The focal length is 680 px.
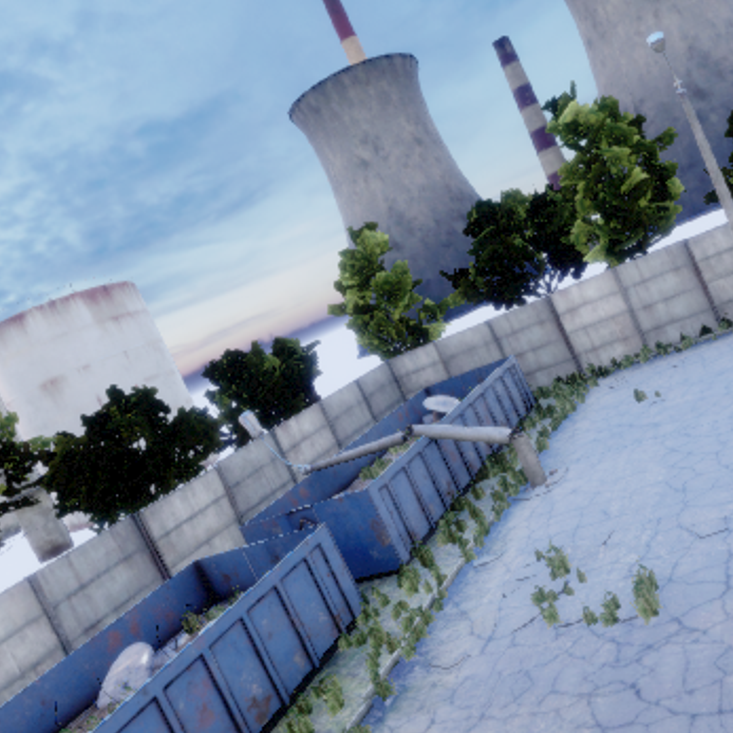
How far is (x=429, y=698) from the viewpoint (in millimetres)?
11134

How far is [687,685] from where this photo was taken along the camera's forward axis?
8449mm

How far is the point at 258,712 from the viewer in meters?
12.4

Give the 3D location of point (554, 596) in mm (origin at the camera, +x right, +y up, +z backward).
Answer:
(3385, -4057, -11833)

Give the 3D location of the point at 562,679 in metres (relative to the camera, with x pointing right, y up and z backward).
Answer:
(2.93, -4.57, -9.85)

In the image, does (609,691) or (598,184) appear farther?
(598,184)

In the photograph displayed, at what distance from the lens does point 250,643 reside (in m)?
12.7

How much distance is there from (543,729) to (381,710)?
3.32 m

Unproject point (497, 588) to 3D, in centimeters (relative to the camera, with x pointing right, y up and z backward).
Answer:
(270, -442, -1353)

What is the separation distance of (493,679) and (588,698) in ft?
6.19

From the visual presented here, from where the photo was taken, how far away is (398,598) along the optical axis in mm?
15404

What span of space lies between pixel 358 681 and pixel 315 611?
1789mm

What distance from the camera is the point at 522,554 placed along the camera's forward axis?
14.4 meters

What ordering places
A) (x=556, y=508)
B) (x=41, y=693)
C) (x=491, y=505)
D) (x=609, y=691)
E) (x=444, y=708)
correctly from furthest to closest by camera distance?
(x=491, y=505) → (x=556, y=508) → (x=41, y=693) → (x=444, y=708) → (x=609, y=691)

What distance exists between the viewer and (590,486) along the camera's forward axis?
16088 millimetres

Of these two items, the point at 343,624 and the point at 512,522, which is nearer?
the point at 343,624

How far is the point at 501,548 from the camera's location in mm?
15208

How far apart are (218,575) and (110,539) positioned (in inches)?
145

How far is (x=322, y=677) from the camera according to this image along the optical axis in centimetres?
1368

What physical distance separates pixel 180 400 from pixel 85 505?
129ft

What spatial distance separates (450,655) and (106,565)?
10664 mm

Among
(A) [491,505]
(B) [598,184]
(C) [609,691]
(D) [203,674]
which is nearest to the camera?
(C) [609,691]
